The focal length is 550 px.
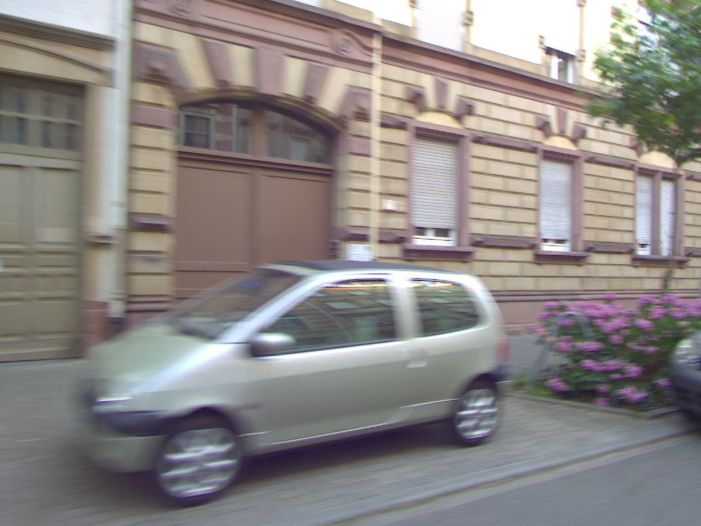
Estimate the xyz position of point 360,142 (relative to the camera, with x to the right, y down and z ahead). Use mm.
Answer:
(158, -1900, 9056)

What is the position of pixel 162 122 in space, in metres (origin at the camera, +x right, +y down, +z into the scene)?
(-2.53, -1.81, 7.37)

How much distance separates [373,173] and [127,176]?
4.00 meters

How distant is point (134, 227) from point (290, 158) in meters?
4.15

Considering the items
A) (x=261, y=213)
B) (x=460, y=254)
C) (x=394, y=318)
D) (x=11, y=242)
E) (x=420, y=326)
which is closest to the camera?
(x=394, y=318)

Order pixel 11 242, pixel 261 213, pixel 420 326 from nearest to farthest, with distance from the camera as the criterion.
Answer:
pixel 420 326, pixel 11 242, pixel 261 213

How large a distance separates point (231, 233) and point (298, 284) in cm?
458

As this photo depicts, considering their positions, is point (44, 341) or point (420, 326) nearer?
point (420, 326)

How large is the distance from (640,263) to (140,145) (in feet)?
38.5

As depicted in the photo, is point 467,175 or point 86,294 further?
point 467,175

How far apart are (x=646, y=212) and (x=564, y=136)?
11.8ft

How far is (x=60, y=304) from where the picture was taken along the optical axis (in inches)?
279

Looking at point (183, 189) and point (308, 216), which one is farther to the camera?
point (308, 216)

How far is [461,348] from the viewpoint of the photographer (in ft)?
14.8

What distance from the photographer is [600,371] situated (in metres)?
6.68

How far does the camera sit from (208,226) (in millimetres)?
8151

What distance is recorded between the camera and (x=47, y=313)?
7029mm

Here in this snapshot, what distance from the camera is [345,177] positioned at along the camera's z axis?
8924 millimetres

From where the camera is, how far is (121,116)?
7251 millimetres

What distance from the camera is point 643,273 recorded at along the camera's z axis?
13.7m

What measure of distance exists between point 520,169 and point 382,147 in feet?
11.2

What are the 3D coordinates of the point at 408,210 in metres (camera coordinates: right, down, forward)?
(1.03, -0.91, 9.96)

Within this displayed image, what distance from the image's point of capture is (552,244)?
12224mm
